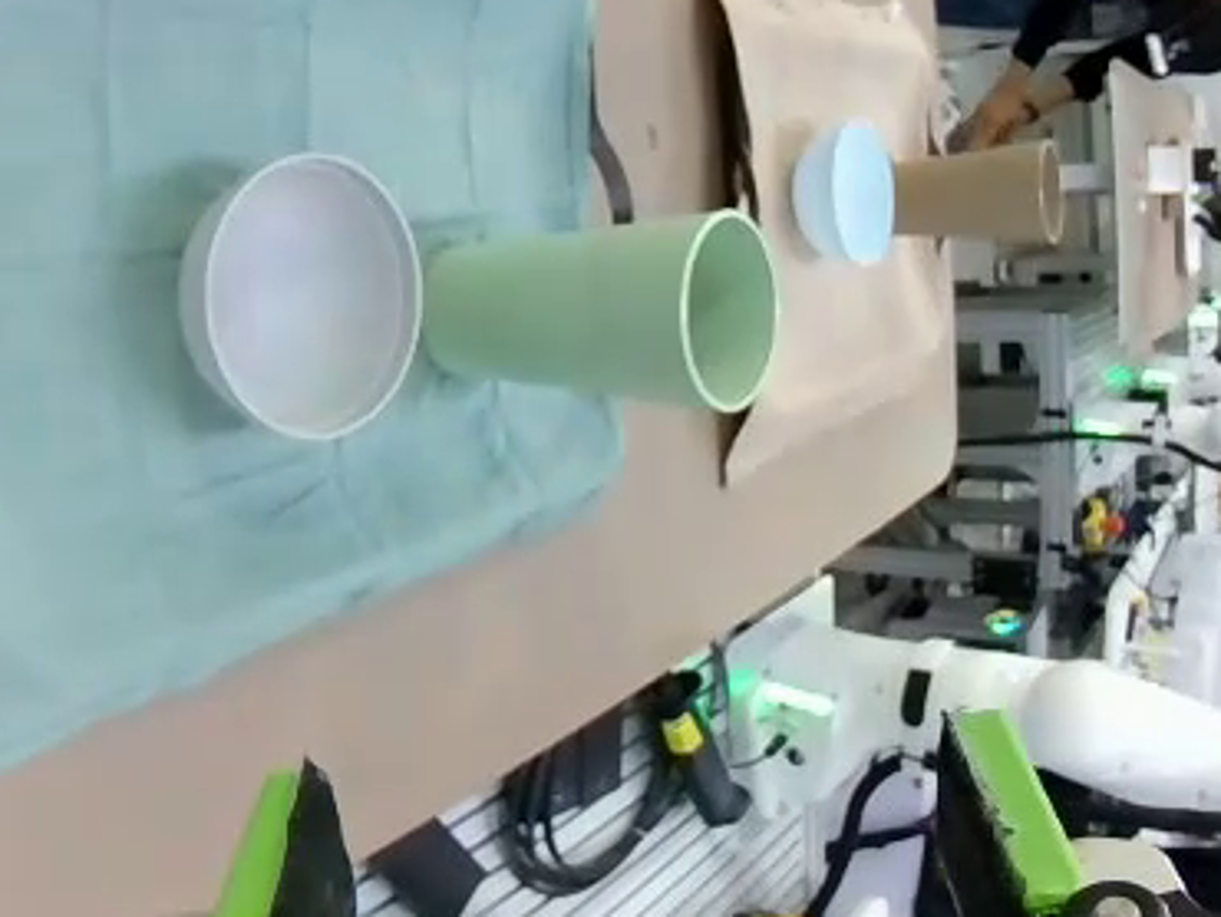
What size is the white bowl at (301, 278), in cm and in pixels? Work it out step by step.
True span ≈ 12.4 cm
Edges: (300, 156), (300, 437)
Span in the image = 437 - 156 = 281 px
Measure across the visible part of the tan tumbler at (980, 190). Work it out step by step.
True span ≈ 8.0 cm
Edges: (980, 153), (980, 239)
Span in the image = 239 - 153 = 86 px
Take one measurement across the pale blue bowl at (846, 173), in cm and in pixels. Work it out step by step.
True span ≈ 11.1 cm
Edges: (843, 126), (843, 258)
Span in the image = 258 - 126 = 132 px
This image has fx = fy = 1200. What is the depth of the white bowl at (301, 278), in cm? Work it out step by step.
Depth = focal length · true span / span in the image = 1200 · 12.4 / 281 = 53.0 cm
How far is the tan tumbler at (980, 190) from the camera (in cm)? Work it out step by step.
Depth = focal length · true span / span in the image = 1200 · 8.0 / 86 = 111.6 cm
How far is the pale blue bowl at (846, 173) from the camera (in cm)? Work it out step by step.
Depth = focal length · true span / span in the image = 1200 · 11.1 / 132 = 100.9 cm
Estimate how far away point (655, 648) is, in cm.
94.7
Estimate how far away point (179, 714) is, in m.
0.530
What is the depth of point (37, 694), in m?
0.452
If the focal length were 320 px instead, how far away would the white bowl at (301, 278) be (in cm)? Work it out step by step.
Depth = focal length · true span / span in the image = 320 · 12.4 / 281 = 14.1 cm
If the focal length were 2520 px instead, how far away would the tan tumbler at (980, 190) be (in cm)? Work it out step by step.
Depth = focal length · true span / span in the image = 2520 · 8.0 / 86 = 234.4 cm
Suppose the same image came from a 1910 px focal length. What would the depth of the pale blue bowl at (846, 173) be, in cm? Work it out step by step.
Depth = focal length · true span / span in the image = 1910 · 11.1 / 132 = 160.6 cm
